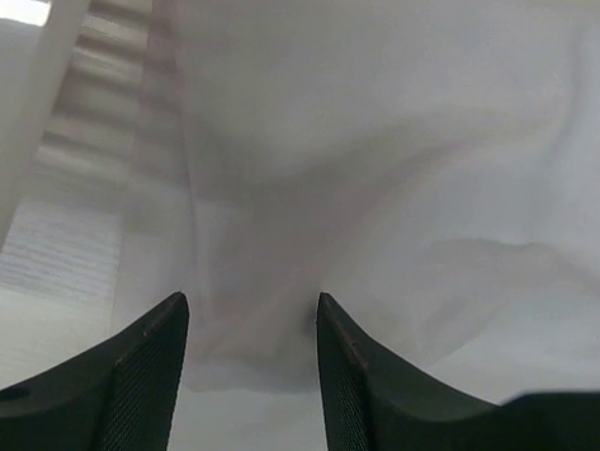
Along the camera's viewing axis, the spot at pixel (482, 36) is 6.5 in out.
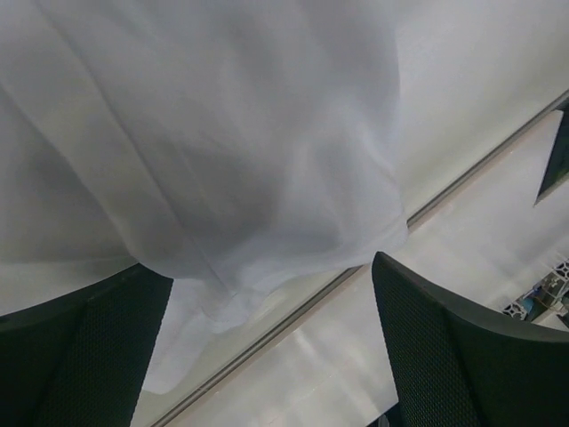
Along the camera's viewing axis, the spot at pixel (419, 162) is 7.7 in out.
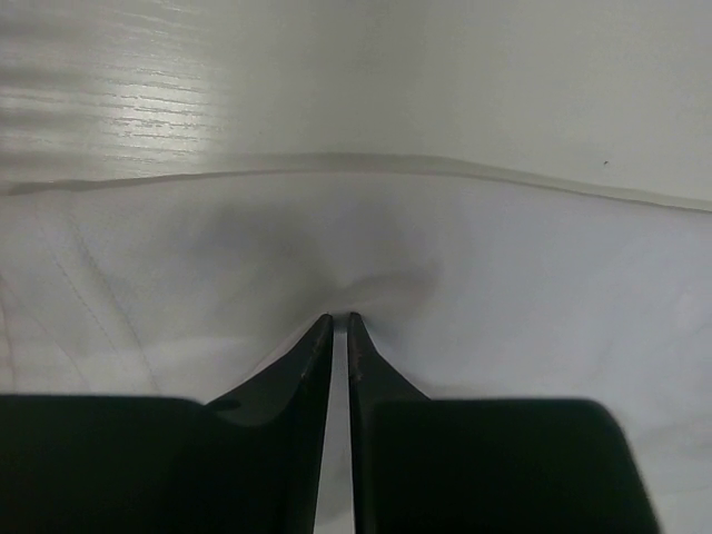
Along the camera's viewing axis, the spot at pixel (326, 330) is 5.0 in out.
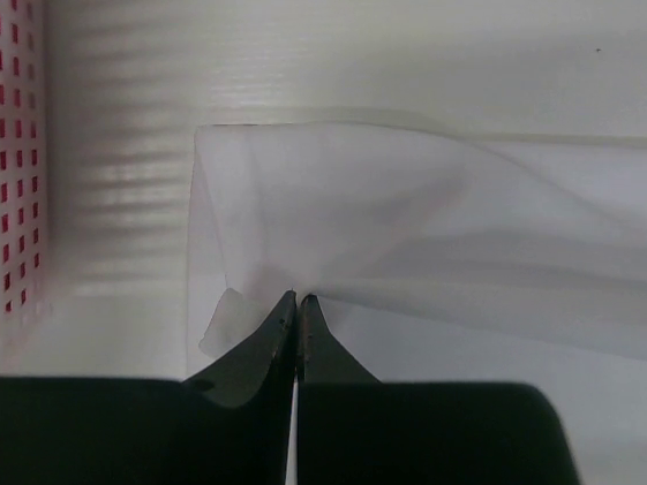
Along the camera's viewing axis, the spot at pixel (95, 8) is 7.1 in out.
